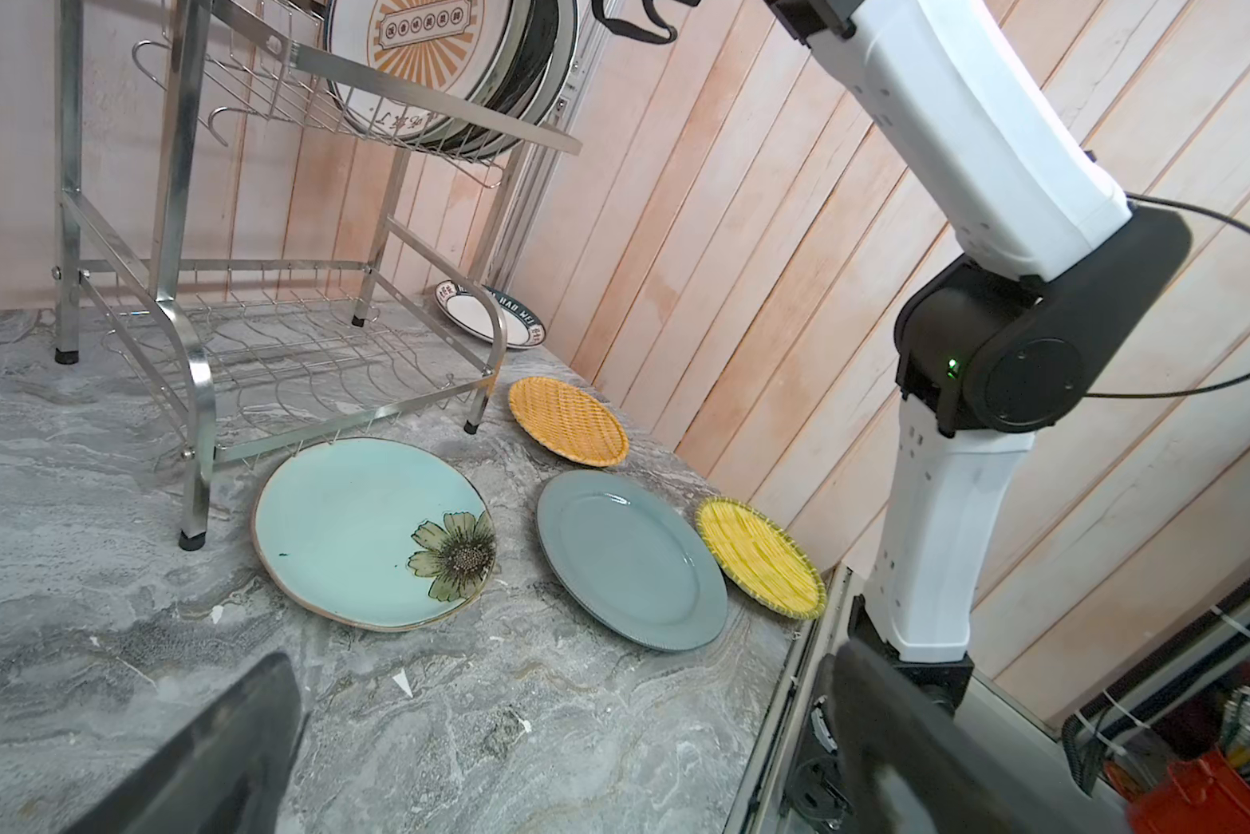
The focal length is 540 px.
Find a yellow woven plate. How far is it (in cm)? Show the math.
Pixel: (565, 420)
Edge pixels: (511, 386), (625, 457)
Size in pixels = √((625 − 511)² + (457 − 386)²) = 134 px
Actual size ≈ 17.7 cm
Distance = focal length × actual size / size in pixels = 540 × 17.7 / 134 = 71.3 cm
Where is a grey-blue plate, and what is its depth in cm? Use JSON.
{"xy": [628, 556], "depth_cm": 57.2}
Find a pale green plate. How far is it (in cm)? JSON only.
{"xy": [347, 500], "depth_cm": 46.6}
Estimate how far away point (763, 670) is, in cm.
53.4
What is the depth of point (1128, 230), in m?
0.289
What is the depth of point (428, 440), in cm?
59.5
